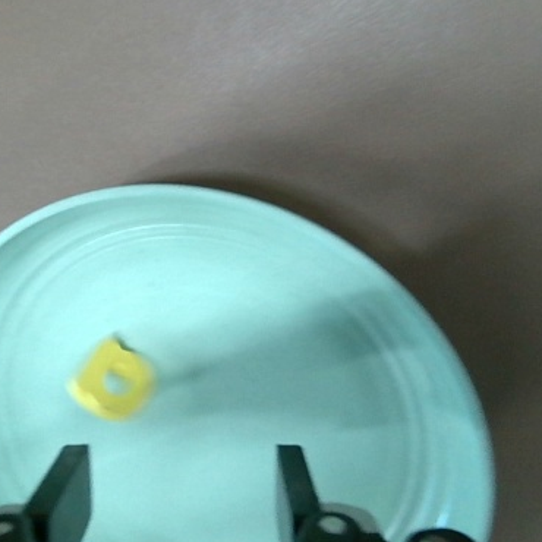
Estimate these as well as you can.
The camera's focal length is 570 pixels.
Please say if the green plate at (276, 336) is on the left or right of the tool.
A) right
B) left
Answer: A)
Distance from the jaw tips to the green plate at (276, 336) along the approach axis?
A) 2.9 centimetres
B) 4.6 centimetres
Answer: A)
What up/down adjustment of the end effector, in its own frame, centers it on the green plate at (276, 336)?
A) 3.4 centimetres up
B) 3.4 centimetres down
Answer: A)
